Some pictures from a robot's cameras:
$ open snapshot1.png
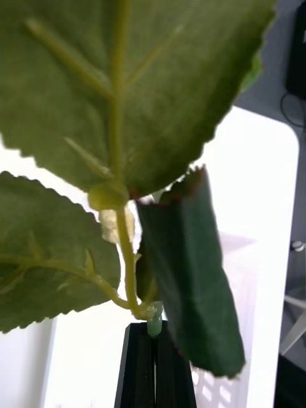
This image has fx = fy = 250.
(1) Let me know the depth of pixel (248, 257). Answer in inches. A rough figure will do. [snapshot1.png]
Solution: 14 inches.
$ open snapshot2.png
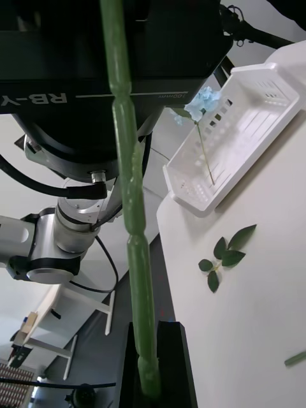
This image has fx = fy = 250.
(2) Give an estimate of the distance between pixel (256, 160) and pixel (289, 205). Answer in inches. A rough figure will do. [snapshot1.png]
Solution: 5 inches.
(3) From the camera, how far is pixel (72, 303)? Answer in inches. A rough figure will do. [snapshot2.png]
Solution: 123 inches.
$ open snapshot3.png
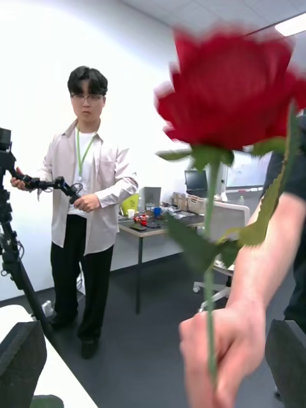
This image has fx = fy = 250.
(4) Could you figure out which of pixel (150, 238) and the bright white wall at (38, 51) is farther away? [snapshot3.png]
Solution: Pixel (150, 238).
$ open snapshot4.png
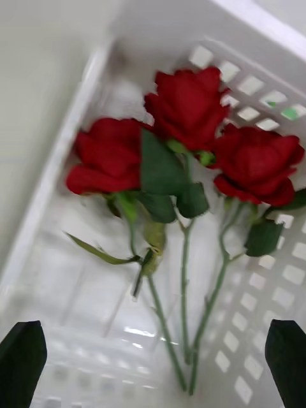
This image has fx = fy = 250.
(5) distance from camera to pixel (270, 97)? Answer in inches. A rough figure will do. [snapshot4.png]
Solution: 8 inches.
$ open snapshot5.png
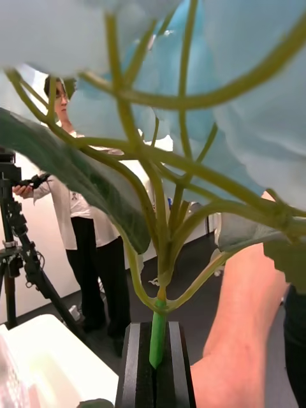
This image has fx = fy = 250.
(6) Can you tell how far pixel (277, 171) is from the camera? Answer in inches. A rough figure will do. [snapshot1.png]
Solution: 20 inches.
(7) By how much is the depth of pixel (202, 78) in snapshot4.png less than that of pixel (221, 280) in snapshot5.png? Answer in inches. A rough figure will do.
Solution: 89 inches.
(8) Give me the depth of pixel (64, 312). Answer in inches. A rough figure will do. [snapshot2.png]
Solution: 125 inches.
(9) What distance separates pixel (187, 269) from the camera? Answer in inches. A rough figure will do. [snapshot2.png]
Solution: 25 inches.
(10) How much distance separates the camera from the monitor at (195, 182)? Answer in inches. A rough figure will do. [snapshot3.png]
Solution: 128 inches.
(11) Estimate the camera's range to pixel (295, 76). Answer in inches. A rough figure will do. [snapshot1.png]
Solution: 57 inches.
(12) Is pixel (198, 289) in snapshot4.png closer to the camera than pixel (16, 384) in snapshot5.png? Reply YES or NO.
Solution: YES.
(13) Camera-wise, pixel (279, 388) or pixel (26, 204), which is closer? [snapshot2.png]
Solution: Pixel (279, 388).
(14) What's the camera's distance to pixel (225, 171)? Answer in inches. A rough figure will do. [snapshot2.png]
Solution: 28 inches.
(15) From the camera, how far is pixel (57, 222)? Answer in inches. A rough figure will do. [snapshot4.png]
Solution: 10 inches.
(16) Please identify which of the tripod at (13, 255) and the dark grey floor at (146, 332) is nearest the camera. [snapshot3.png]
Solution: The tripod.
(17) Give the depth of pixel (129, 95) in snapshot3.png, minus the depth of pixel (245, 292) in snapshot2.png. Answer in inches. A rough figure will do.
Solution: 88 inches.
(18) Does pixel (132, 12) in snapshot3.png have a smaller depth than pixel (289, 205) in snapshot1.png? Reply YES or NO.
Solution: NO.
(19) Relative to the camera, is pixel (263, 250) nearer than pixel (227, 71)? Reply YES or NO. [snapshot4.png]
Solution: NO.
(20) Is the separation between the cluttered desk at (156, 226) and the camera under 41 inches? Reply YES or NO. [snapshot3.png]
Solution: NO.
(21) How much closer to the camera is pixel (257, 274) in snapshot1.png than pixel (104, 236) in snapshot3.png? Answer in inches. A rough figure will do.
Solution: 47 inches.
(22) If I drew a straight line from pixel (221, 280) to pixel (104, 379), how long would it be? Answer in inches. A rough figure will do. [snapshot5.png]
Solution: 80 inches.
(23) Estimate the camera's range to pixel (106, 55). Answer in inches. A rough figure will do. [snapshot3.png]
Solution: 97 inches.
